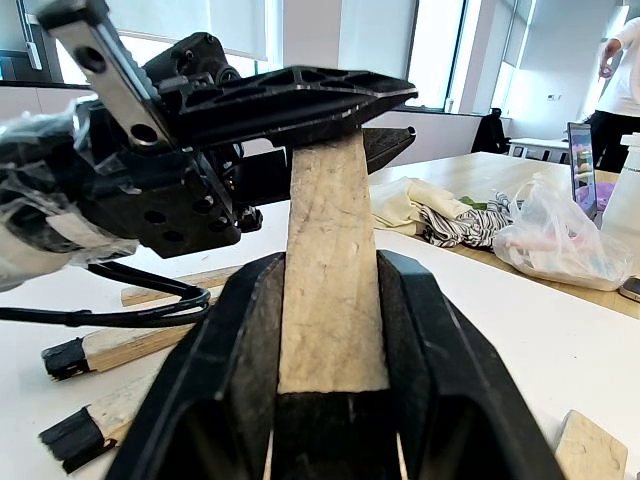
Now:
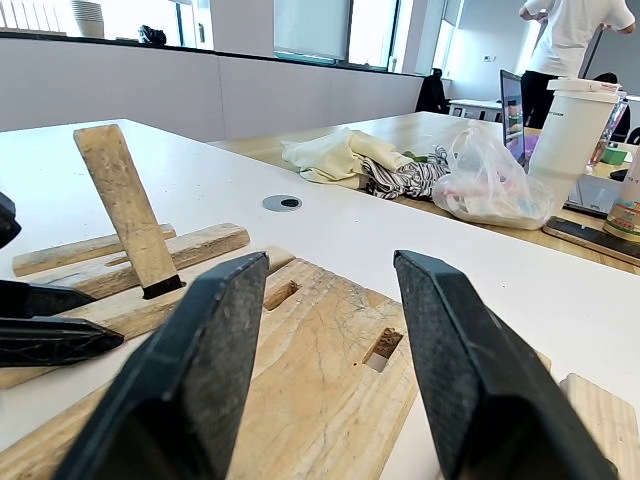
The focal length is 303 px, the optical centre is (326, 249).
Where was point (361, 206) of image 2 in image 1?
[418, 253]
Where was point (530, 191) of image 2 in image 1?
[604, 249]
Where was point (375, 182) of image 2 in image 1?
[432, 230]
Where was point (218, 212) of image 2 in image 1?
hidden
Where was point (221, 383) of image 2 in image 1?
on the gripper
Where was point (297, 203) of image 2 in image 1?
hidden
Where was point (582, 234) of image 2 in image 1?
out of view
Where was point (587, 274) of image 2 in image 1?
out of view
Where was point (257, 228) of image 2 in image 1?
hidden
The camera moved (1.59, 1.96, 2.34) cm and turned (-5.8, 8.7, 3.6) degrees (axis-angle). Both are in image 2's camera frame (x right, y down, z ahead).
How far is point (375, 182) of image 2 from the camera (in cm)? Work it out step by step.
Same point in image 1: (432, 230)
Lens distortion: small
Without the rotation = (432, 230) rotated by (5.8, -8.7, -3.6) degrees = (381, 195)
Shift in y = 195 - 182 = 13 px
Pixels from centre = 195 - 249 = -54 px
Depth = (focal length × move down - pixels from centre × move ahead) / shift = (303 × 1.96 - (-54) × 2.34) / 13 = (593.88 - (-126.36)) / 13 = 720.24 / 13 = 55.4 cm
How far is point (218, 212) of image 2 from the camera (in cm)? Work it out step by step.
Same point in image 1: hidden, so can't triangulate
Depth ≈ 41.5 cm
